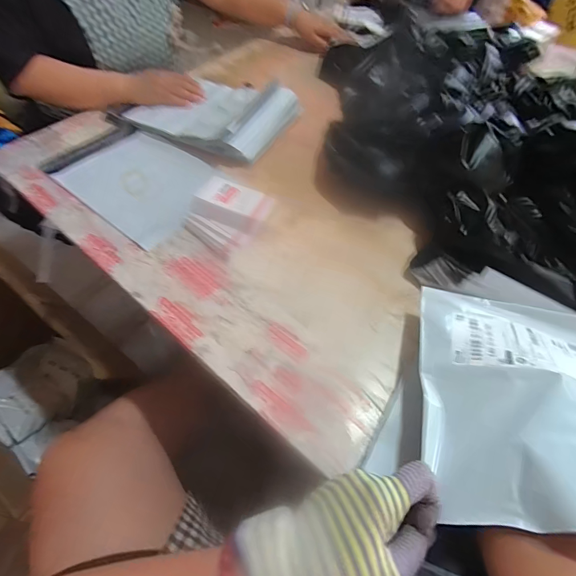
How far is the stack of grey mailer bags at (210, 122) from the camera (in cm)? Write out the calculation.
Opposite edges: (121, 115), (293, 121)
Real size ≈ 33.7 cm
Apparent size = √((293 - 121)² + (121 - 115)²) = 172 px
Focal length ≈ 360 px
Distance from the camera = focal length · real size / apparent size = 360 · 33.7 / 172 = 70.5 cm
